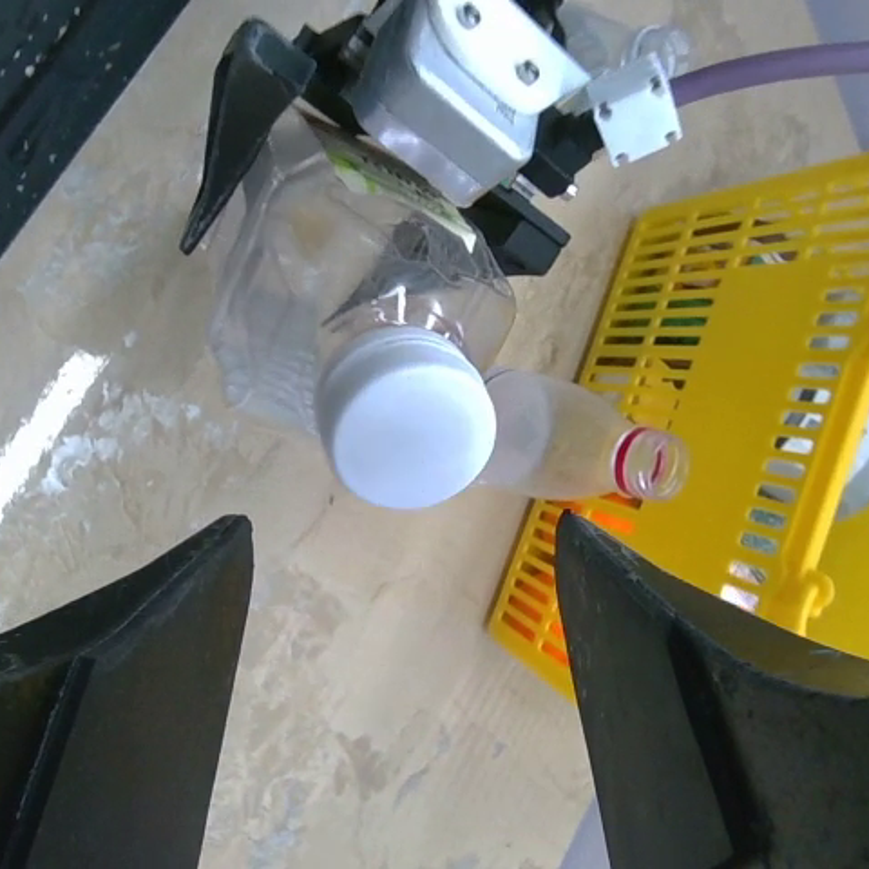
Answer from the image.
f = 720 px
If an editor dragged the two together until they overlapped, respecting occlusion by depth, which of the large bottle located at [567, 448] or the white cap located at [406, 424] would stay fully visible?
The white cap
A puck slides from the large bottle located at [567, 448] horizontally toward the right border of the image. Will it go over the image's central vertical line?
No
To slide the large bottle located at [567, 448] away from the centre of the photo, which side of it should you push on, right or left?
Left
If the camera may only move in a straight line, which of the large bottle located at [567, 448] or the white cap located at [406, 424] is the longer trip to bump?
The large bottle
